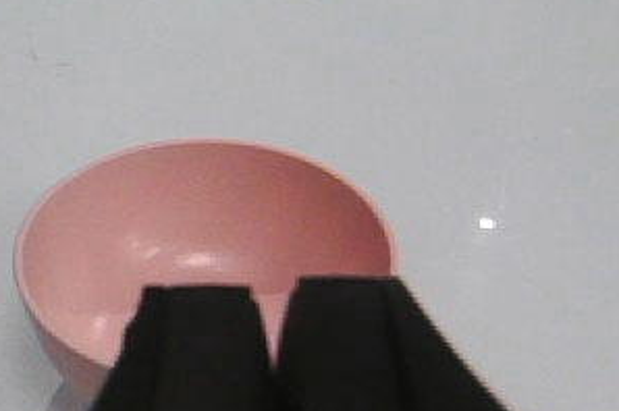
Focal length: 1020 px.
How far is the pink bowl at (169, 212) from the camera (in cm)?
37.0
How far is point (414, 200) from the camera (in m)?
0.489
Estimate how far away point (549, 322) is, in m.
0.419
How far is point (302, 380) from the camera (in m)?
0.095
